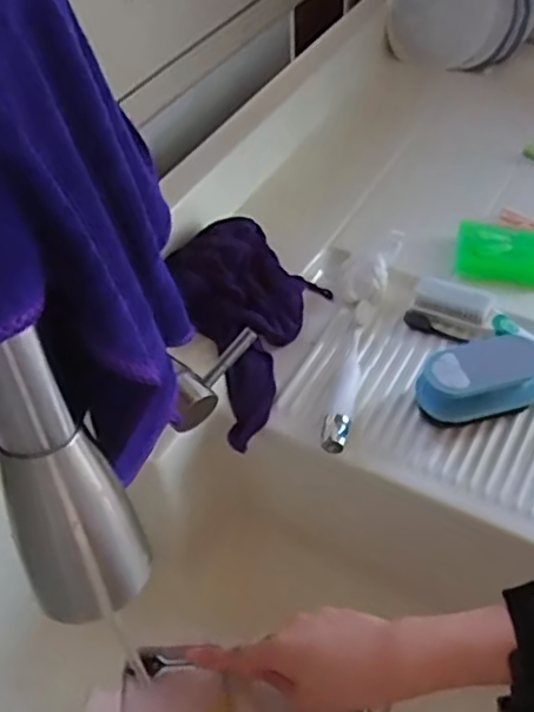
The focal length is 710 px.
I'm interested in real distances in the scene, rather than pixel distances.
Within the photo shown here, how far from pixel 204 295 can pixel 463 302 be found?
0.25m

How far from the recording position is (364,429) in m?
0.62

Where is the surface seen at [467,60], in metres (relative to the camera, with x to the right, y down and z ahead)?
(0.292, -0.425, 1.003)

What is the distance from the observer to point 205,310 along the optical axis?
660mm

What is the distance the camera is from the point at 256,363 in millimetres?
658

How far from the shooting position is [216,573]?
0.69 metres

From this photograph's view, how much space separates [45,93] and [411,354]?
1.540ft

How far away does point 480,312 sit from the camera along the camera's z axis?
0.67m

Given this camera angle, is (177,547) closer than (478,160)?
Yes

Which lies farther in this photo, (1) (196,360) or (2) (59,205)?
(1) (196,360)

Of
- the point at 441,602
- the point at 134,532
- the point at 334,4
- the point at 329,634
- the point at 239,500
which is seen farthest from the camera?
the point at 334,4

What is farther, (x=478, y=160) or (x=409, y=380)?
(x=478, y=160)

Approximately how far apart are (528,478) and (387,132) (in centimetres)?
79.4

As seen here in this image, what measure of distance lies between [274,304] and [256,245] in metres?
0.07

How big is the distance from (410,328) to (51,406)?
0.47 meters

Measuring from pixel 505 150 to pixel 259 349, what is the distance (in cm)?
71.9

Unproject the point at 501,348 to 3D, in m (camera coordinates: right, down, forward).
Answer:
(0.211, -0.007, 0.610)

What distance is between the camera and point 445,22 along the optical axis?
998 mm

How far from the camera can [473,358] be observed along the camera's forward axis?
590mm

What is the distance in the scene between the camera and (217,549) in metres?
0.69

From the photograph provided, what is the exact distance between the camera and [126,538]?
0.32 meters

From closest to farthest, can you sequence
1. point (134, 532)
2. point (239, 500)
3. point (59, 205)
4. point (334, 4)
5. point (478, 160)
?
point (59, 205)
point (134, 532)
point (239, 500)
point (334, 4)
point (478, 160)

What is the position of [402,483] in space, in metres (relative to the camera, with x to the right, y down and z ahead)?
(0.115, 0.107, 0.579)
